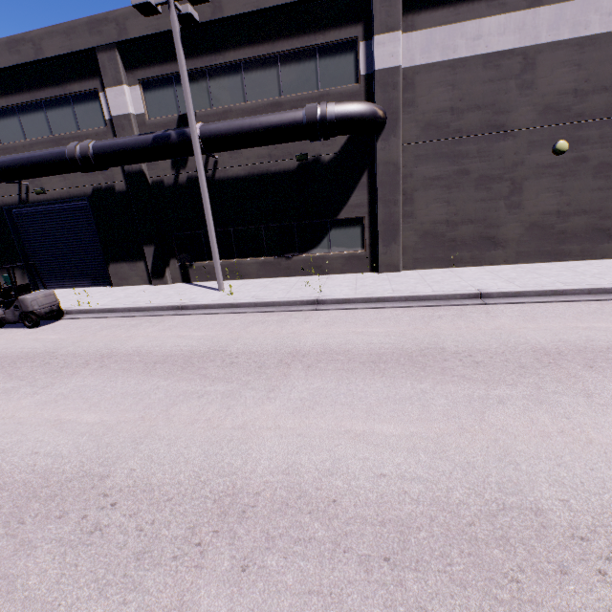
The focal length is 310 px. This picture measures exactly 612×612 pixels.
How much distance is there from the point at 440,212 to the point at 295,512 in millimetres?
12192

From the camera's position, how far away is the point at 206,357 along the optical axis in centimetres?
723

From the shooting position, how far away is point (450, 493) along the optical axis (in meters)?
3.30

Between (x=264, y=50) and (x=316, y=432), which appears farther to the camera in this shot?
(x=264, y=50)

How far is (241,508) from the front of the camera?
3.36 meters

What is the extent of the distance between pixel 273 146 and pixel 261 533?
1308 cm

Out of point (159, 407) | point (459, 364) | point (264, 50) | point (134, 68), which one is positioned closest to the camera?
point (159, 407)

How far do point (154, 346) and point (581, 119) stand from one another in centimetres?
1588

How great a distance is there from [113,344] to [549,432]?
9.75m

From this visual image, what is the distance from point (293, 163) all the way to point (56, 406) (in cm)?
1127

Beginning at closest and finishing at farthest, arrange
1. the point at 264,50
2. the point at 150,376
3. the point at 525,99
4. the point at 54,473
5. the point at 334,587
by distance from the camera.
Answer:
the point at 334,587, the point at 54,473, the point at 150,376, the point at 525,99, the point at 264,50

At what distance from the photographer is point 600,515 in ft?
9.64

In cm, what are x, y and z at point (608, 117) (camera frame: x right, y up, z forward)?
(1045, 652, 1057)

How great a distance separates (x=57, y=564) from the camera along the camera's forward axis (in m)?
2.96

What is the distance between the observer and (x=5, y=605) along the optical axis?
2670mm

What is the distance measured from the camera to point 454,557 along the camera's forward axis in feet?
8.88

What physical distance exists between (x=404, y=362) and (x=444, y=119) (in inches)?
400

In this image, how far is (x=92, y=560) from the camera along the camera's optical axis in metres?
2.97

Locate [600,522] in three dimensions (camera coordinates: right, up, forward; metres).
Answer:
(2.77, -2.04, 2.88)

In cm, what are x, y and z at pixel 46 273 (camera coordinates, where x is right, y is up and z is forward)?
(-1421, 175, 1675)

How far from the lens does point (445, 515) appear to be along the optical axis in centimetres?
308

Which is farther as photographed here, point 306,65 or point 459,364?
point 306,65

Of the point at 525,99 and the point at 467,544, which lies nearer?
the point at 467,544
